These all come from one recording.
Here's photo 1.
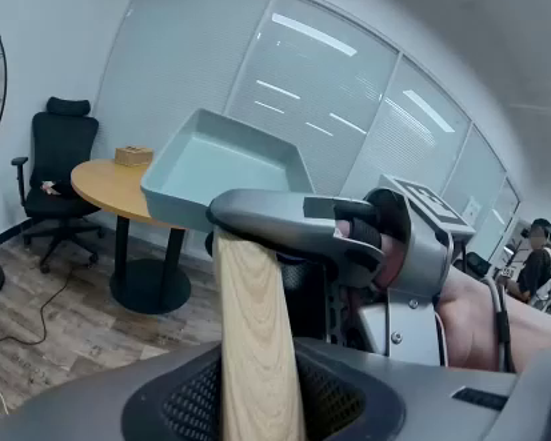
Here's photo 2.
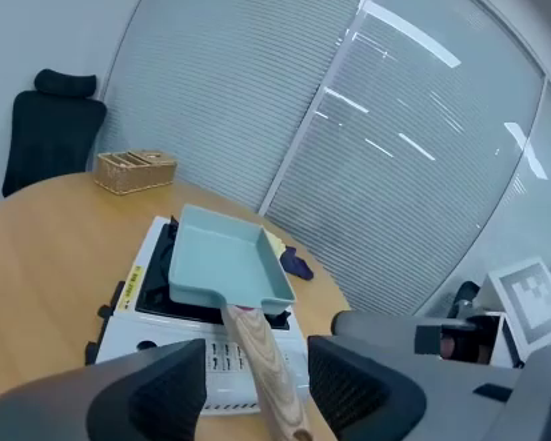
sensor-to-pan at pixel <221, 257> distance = 30.3cm
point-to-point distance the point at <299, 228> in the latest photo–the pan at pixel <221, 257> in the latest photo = 62.8cm
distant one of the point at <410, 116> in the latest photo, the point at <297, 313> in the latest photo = The point at <410, 116> in the latest photo
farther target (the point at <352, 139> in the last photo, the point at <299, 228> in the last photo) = The point at <299, 228> in the last photo
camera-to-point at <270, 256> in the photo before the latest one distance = 12.0cm
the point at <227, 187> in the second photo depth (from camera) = 87.1cm
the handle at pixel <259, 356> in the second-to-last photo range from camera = 8.3cm
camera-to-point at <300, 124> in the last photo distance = 77.8cm
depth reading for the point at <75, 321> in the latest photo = 16.9cm
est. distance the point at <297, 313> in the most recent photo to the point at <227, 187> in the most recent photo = 63.4cm
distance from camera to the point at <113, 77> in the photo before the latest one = 106.2cm
